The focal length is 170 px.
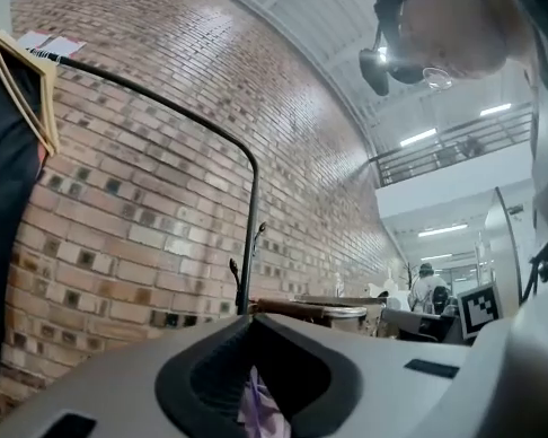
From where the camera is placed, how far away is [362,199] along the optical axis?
7.829 feet

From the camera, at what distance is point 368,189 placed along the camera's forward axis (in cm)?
288.3

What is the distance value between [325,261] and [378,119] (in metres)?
5.380

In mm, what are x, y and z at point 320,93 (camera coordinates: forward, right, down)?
(2512, 815, -2103)

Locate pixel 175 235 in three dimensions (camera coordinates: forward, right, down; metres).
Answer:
(0.526, -0.339, 0.053)

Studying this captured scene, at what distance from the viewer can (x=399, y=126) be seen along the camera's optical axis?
14.270ft

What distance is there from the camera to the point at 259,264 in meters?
0.763

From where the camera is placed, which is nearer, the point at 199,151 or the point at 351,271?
the point at 199,151

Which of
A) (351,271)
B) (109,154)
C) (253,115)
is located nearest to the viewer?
(109,154)

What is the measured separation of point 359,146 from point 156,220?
399.1 cm

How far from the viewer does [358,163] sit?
2.800 metres

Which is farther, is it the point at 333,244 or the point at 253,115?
the point at 333,244

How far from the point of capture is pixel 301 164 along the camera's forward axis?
128.0 cm

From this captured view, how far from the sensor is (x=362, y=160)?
10.465ft

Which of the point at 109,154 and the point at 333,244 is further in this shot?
the point at 333,244

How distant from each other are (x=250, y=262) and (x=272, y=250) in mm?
404

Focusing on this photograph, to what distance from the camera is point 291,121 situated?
1.378m

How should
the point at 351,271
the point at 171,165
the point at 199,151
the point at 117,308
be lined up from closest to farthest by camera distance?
the point at 117,308, the point at 171,165, the point at 199,151, the point at 351,271

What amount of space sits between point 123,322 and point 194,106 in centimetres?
94.1

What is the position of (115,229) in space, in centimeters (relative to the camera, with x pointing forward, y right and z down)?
(39.0, -47.8, 2.5)

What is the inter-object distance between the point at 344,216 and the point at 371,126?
15.170ft

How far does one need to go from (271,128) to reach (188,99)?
581mm

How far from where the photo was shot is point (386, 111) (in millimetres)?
4225
